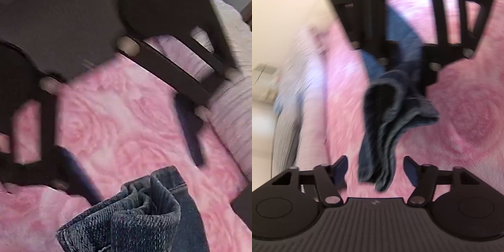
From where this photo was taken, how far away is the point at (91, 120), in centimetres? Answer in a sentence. The depth is 41.7 centimeters.
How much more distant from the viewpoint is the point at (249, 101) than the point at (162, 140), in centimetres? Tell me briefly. Looks like 10.8 centimeters.
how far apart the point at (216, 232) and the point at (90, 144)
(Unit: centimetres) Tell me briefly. Just about 20.7 centimeters.
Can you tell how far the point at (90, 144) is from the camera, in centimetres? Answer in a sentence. It's about 38.3 centimeters away.
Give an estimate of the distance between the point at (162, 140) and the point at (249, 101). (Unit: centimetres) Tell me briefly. Looks like 22.5 centimeters.
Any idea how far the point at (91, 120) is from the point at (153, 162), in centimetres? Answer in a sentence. I'd say 10.1 centimeters.
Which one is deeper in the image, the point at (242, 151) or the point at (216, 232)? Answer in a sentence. The point at (242, 151) is further away.
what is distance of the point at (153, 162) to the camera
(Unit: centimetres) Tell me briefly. Roughly 43.8 centimeters.
